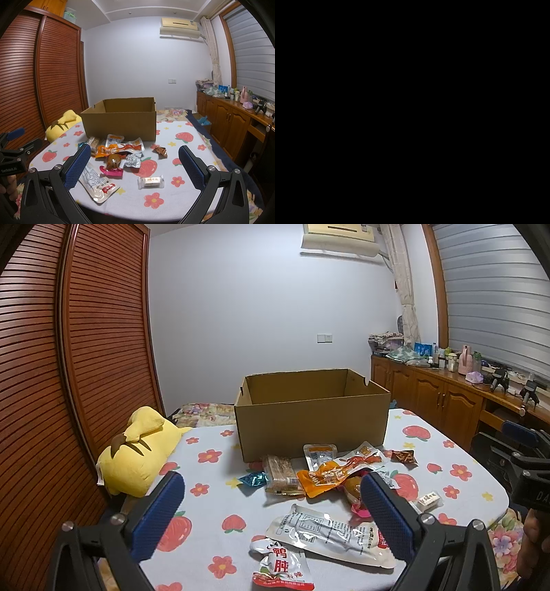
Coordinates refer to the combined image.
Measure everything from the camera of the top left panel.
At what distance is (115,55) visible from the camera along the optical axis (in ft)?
6.579

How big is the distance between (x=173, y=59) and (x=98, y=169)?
226.1 centimetres

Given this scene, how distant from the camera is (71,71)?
1.074 meters

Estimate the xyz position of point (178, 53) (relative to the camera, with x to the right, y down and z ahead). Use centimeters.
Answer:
(93.0, -126.3, 182.1)

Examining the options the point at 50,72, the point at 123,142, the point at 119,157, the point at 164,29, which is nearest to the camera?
the point at 119,157

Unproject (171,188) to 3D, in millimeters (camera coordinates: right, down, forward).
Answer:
(87, 178, 198)

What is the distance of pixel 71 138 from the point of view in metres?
0.440

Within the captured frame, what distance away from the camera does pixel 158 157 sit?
1.010 feet

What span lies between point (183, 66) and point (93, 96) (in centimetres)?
215.1

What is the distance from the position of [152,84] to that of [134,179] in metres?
2.080

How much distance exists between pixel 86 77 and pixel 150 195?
260.2 cm

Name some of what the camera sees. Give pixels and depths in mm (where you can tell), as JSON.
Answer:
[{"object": "clear-wrapped white bar", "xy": [151, 181]}, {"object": "pink wrapper", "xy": [113, 165], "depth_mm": 257}, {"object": "crumpled copper-coloured wrapper", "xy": [160, 150], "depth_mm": 314}, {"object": "open brown cardboard box", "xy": [120, 124], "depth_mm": 384}, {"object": "table", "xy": [172, 203]}, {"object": "orange pouch", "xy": [107, 150], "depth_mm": 328}]

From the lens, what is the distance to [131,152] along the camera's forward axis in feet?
1.063

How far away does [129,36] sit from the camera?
1826 millimetres

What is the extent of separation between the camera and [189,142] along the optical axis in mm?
353

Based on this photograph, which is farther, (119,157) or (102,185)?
(119,157)

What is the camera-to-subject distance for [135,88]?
2.200 metres

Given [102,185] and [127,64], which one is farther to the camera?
[127,64]
